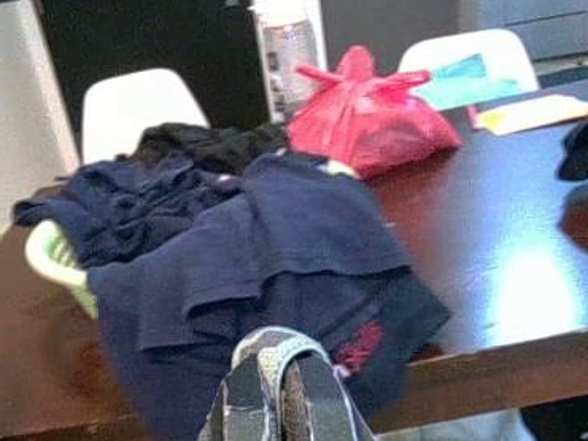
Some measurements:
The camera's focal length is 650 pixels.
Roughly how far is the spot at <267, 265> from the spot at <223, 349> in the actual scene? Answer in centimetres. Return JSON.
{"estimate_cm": 6.3}

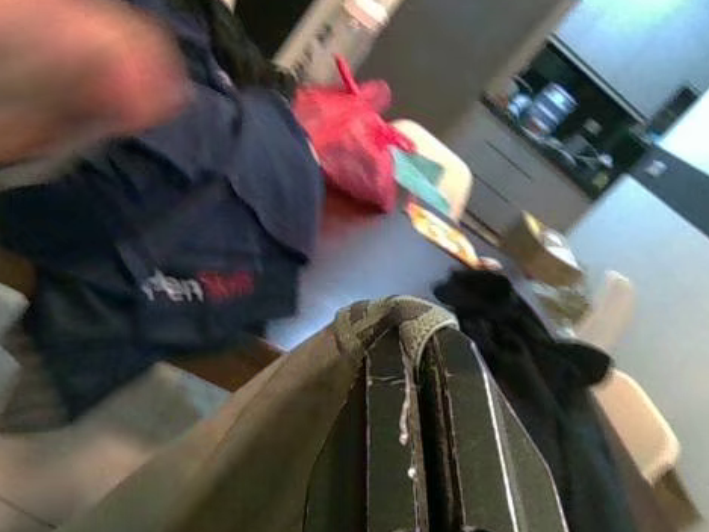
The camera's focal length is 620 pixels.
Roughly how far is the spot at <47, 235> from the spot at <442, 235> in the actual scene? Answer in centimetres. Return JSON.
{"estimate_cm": 74.5}

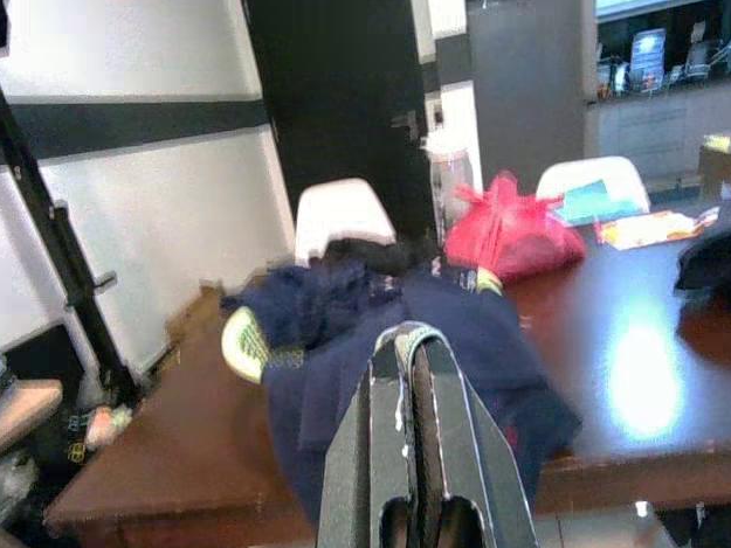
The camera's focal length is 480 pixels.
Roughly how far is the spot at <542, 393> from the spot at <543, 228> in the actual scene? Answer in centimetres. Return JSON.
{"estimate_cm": 41.1}

